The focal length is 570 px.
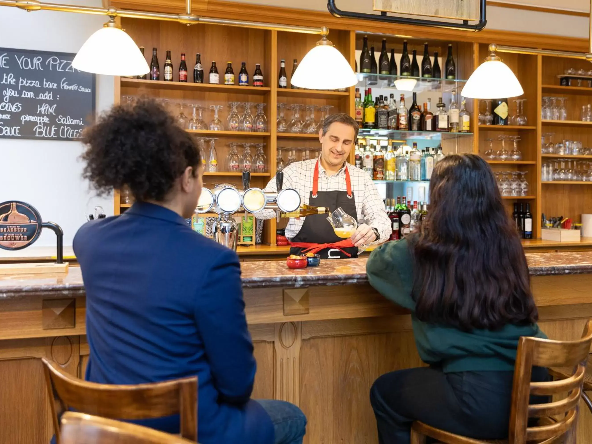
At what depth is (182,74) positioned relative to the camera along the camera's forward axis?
414 cm

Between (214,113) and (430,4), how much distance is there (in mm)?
2279

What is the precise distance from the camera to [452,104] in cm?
467

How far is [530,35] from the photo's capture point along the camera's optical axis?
15.7ft

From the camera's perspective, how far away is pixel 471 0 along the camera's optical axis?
8.03 feet

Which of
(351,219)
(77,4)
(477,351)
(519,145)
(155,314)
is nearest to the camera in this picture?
(155,314)

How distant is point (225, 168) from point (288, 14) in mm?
1244

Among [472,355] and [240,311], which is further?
[472,355]

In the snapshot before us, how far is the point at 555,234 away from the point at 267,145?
2506mm

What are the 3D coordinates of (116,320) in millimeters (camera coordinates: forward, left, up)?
(1168, 367, -202)

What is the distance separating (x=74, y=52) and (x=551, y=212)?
4.28 m

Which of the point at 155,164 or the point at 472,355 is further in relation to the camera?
the point at 472,355

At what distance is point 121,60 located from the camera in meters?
2.28

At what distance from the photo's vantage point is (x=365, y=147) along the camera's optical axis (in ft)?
15.0

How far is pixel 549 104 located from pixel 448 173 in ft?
12.9

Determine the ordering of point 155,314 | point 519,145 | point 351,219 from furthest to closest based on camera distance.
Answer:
point 519,145 > point 351,219 > point 155,314

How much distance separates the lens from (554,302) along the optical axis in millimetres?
2198

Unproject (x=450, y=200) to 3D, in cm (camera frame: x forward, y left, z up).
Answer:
(156, -43, 6)

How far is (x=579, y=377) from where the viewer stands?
4.80ft

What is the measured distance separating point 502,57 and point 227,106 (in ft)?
8.38

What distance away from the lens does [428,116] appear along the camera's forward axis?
4640 mm

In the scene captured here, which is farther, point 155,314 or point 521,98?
point 521,98

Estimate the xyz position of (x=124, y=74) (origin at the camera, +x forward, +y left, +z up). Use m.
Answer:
(2.33, 0.70, 0.60)
